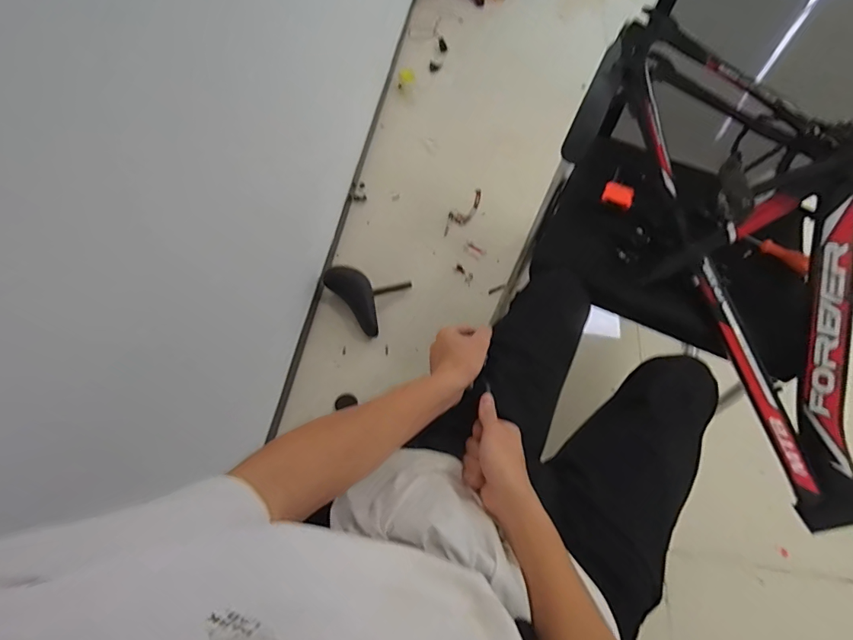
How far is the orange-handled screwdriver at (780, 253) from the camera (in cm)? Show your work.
Edge pixels: (746, 237), (807, 273)
Real span across the view ≈ 13.2 cm
Apparent span = √((807 - 746)² + (273 - 237)²) = 71 px
Focal length ≈ 440 px
Depth = focal length · real span / apparent span = 440 · 13.2 / 71 = 81.8 cm
